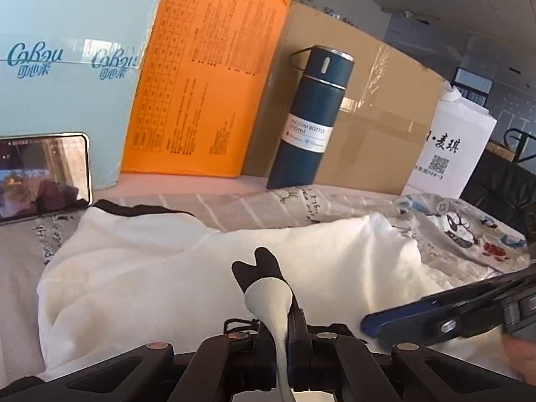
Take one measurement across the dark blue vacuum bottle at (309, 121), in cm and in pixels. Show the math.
Real span: about 6.3 cm
Edges: (288, 115), (332, 128)
Span in the image = sqrt((332 - 288)^2 + (128 - 115)^2) = 46 px
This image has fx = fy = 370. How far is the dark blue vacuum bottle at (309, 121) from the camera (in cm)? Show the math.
Depth = focal length * real span / span in the image = 370 * 6.3 / 46 = 50.7 cm
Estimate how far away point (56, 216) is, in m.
0.290
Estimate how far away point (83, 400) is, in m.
0.062
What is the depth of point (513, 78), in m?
4.881
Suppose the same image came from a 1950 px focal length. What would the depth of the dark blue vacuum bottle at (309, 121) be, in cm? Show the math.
Depth = focal length * real span / span in the image = 1950 * 6.3 / 46 = 267.1 cm
